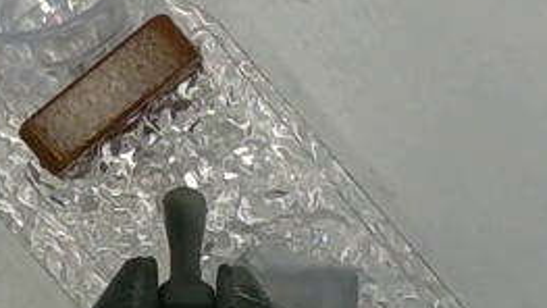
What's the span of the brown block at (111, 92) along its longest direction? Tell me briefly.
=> I'd say 2.3 inches.
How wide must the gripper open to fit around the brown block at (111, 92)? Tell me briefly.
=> Just about 0.8 inches.
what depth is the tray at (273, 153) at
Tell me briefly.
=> 13.2 inches from the camera.
